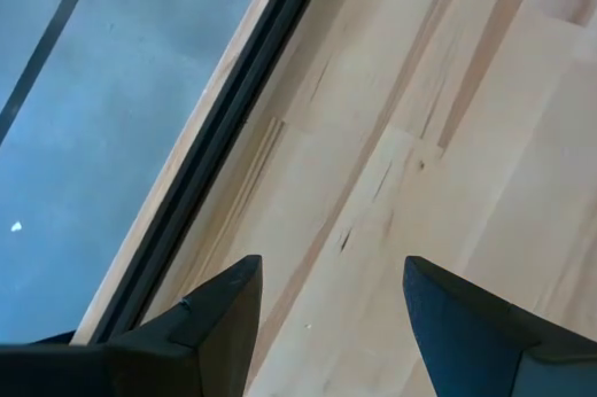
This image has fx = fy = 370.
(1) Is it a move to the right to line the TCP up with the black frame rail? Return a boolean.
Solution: false
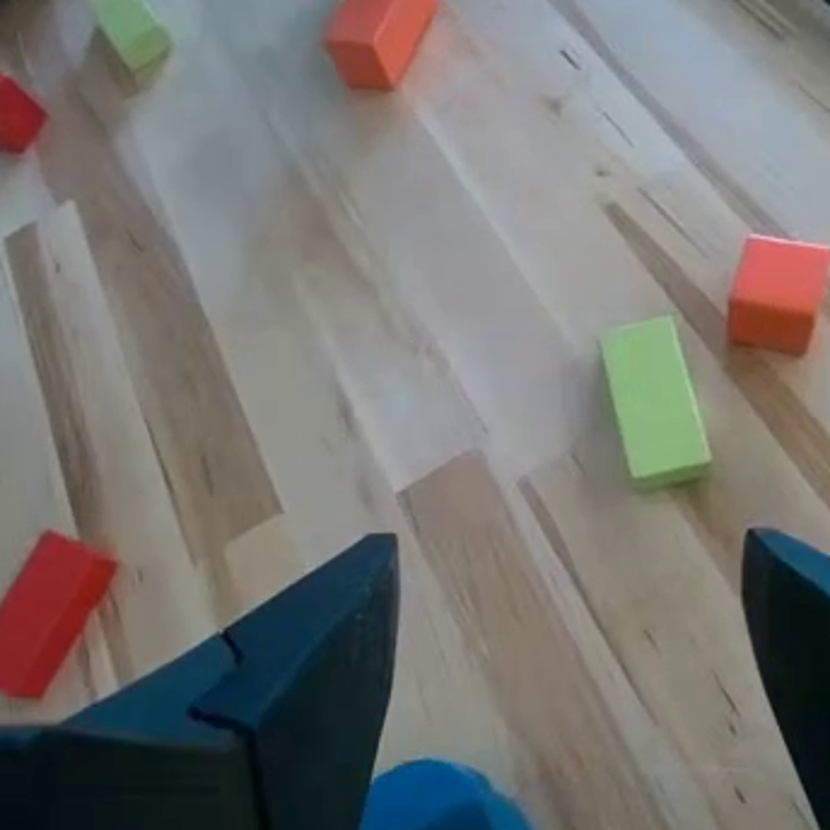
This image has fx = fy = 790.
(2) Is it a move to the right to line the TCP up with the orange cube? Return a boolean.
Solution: true
